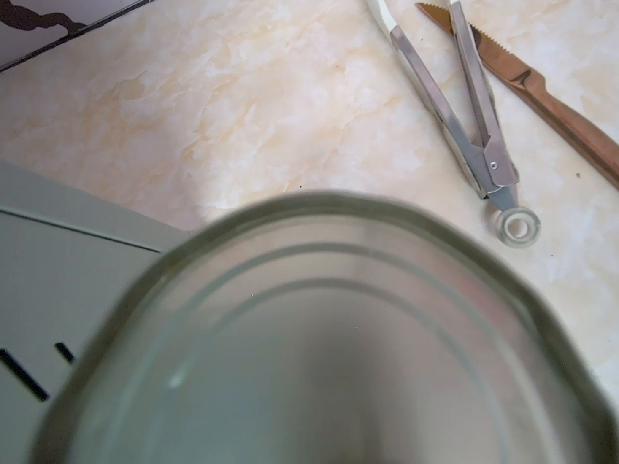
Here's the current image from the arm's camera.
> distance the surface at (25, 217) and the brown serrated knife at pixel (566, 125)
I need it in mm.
roughly 298 mm
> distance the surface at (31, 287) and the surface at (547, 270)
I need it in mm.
roughly 264 mm
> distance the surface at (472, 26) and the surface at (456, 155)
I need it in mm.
roughly 113 mm
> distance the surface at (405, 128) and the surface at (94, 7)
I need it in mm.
roughly 403 mm
